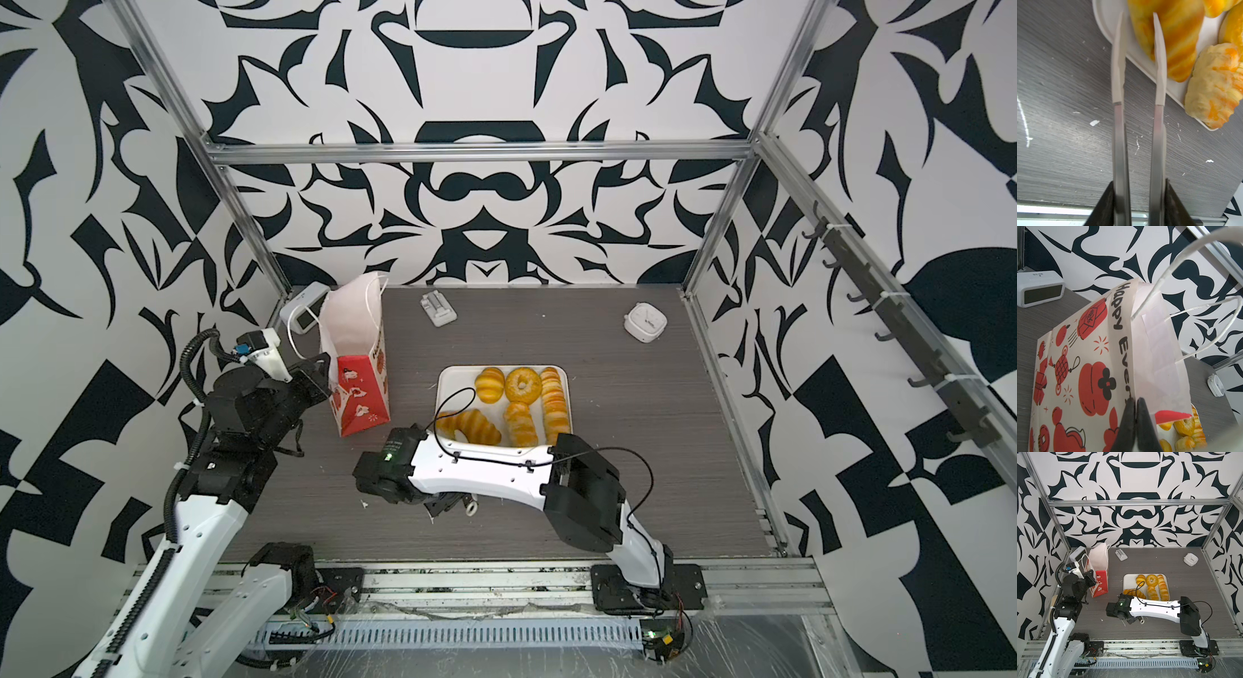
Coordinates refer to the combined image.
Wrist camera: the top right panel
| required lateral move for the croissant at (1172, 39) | right |
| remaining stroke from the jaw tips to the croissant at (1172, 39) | 9.0 centimetres |
